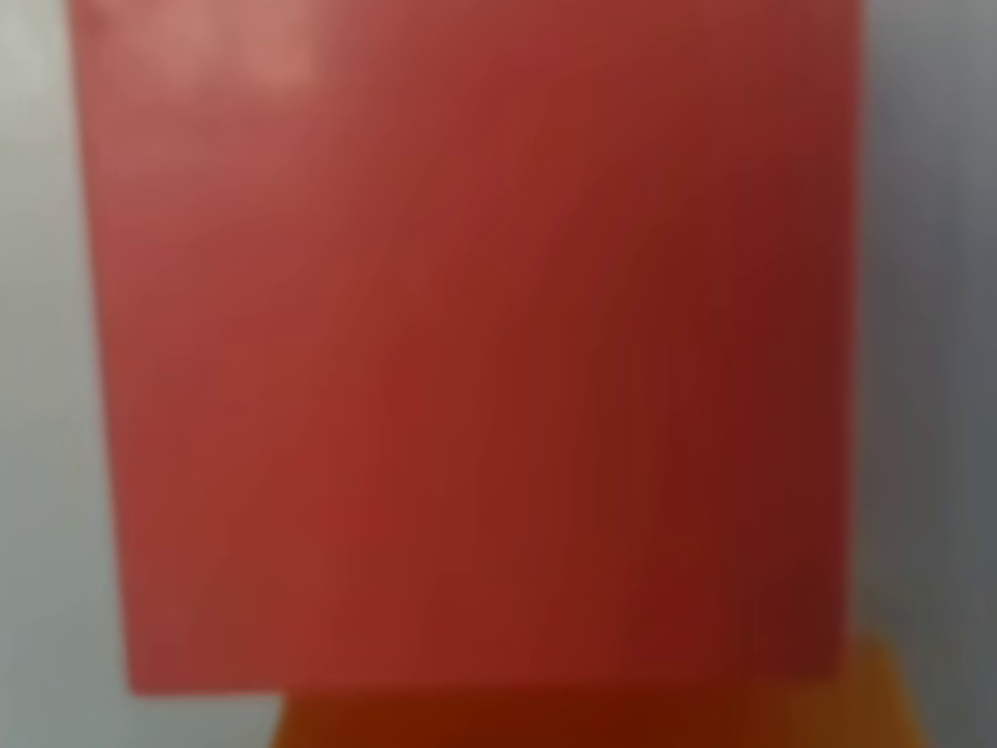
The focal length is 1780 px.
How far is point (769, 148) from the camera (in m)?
0.10
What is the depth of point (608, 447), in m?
0.10
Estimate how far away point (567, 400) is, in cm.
9.8
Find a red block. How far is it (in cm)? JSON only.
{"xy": [473, 221], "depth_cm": 9.6}
